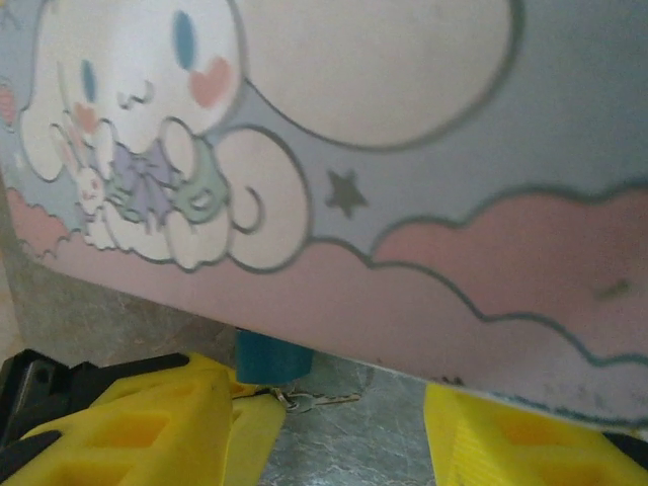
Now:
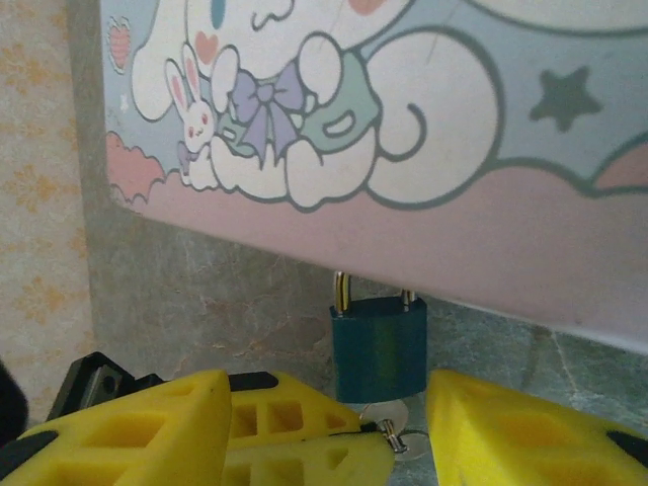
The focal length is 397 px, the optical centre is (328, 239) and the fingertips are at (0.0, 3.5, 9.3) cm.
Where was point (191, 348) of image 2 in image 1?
[116, 345]
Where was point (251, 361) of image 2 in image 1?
[168, 354]
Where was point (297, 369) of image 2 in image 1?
[205, 351]
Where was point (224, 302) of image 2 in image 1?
[139, 302]
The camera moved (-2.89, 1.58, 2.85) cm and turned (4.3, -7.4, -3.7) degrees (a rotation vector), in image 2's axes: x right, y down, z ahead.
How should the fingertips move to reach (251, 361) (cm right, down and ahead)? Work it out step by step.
In image 1: (168, 354)
Lens distortion: small
Corrected for the turn = (168, 354) rotated by (-4.3, 7.4, 3.7) degrees = (214, 372)
Disparity in x = 214 − 251 = -37 px
Pixels from centre = 214 − 328 = -114 px
Depth = (focal length × move right − pixels from centre × move ahead) / disparity = (397 × (-2.89) − (-114) × 2.85) / (-37) = (-1147.33 − (-324.9)) / (-37) = -822.43 / (-37) = 22.2 cm
Right of the camera = (x − centre x) × depth / focal length = (251 − 328) × 22.2 / 397 = -4.3 cm
Down from the camera = (y − centre y) × depth / focal length = (361 − 239) × 22.2 / 397 = 6.8 cm
From the fingertips = (right, down, depth) − fingertips = (-4.3, 6.8, 22.2) − (0.0, 3.5, 9.3) = (-4.3, 3.3, 12.9) cm
Would closing now pinch that exact spot? no
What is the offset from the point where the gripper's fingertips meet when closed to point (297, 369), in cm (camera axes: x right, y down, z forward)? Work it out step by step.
In image 1: (205, 351)
Lens distortion: small
Corrected for the turn = (205, 351) rotated by (-4.3, 7.4, 3.7) degrees = (249, 373)
Disparity in x = 249 − 297 = -48 px
Pixels from centre = 249 − 328 = -79 px
Depth = (focal length × move right − pixels from centre × move ahead) / disparity = (397 × (-2.89) − (-79) × 2.85) / (-48) = (-1147.33 − (-225.15)) / (-48) = -922.18 / (-48) = 19.2 cm
Right of the camera = (x − centre x) × depth / focal length = (297 − 328) × 19.2 / 397 = -1.5 cm
Down from the camera = (y − centre y) × depth / focal length = (369 − 239) × 19.2 / 397 = 6.3 cm
From the fingertips = (right, down, depth) − fingertips = (-1.5, 6.3, 19.2) − (0.0, 3.5, 9.3) = (-1.5, 2.8, 9.9) cm
Would closing now pinch that exact spot? no
